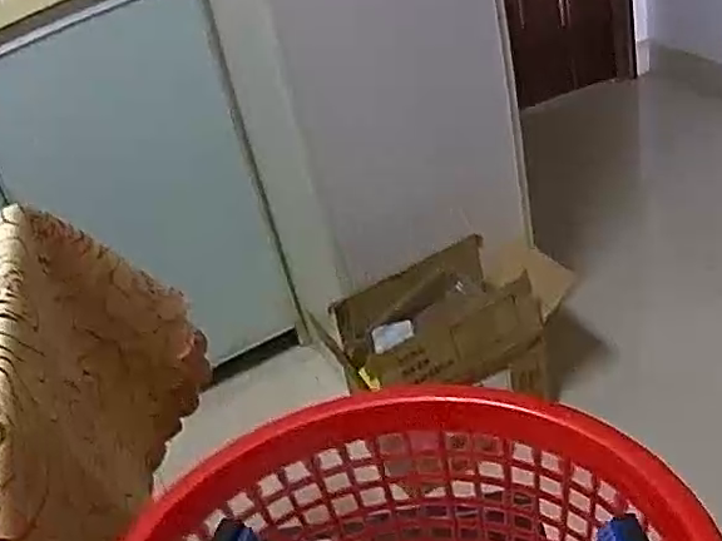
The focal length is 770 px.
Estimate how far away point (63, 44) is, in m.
0.934
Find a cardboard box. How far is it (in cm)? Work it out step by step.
Pixel: (473, 313)
Edge pixels: (331, 308), (546, 319)
Size in pixels = sqrt((546 - 331)^2 + (319 - 308)^2) = 215 px
Actual size ≈ 29.8 cm
Depth = focal length * actual size / size in pixels = 770 * 29.8 / 215 = 106.7 cm
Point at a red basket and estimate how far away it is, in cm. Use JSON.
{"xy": [486, 495], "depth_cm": 29.6}
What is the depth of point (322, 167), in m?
0.956
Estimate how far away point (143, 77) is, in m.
1.019
